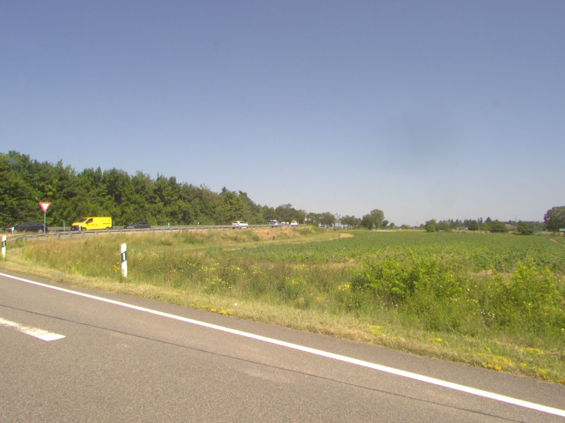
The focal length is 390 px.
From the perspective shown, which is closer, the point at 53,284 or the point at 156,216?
the point at 53,284

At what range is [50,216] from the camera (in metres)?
51.1

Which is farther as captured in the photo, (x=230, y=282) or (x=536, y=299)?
(x=230, y=282)

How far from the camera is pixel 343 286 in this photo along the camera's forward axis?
28.4 feet

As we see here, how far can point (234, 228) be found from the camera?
67.2m

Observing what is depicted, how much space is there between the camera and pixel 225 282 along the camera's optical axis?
32.2ft

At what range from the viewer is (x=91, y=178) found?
60102mm

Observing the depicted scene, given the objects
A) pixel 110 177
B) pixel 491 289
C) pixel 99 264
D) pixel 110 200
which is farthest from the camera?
pixel 110 177

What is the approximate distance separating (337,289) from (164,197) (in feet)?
220

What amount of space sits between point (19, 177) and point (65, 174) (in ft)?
24.8

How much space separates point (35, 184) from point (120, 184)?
47.6ft

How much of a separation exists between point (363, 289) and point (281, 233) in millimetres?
68323

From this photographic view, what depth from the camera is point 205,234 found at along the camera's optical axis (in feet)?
178

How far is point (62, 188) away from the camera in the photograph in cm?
5348

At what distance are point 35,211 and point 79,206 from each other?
19.5ft

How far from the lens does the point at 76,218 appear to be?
52.9 m

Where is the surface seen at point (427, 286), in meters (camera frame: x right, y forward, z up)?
(3.17, 8.72, -1.60)

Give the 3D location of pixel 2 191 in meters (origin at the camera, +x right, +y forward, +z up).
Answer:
(-34.79, 45.35, 2.44)

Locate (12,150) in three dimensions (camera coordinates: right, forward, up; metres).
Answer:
(-36.97, 50.12, 8.10)

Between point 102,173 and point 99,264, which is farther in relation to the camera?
point 102,173

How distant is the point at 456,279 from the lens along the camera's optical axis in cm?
936

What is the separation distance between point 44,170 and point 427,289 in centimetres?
5700

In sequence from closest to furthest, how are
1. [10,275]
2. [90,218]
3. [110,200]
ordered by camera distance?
[10,275]
[90,218]
[110,200]
